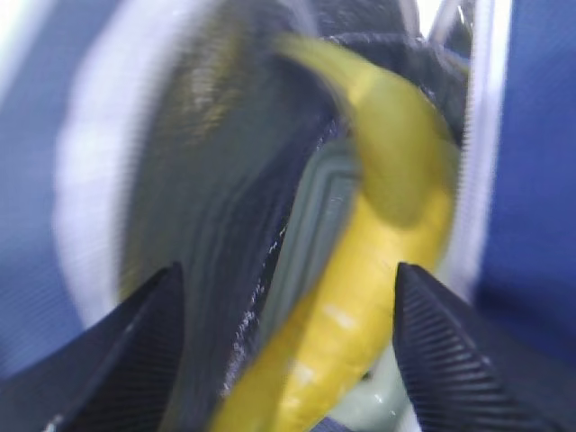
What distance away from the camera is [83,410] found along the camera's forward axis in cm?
6.3

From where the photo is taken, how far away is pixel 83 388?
0.07 meters

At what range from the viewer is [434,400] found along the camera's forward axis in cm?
9.2

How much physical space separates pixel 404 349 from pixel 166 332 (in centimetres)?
5.7

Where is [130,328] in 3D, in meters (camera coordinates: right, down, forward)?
(-0.030, 0.025, 0.085)

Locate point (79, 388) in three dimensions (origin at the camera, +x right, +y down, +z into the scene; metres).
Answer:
(-0.031, 0.028, 0.066)

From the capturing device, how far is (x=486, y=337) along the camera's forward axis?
83 mm

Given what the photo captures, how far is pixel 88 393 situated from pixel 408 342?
0.07 meters

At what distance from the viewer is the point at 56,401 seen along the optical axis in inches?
2.44

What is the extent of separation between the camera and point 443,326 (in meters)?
0.09

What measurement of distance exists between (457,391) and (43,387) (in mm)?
69

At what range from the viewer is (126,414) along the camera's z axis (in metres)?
0.08

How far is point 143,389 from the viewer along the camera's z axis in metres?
0.09

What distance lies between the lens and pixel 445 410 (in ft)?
0.28

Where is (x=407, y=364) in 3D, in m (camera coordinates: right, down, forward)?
(0.028, 0.040, 0.108)
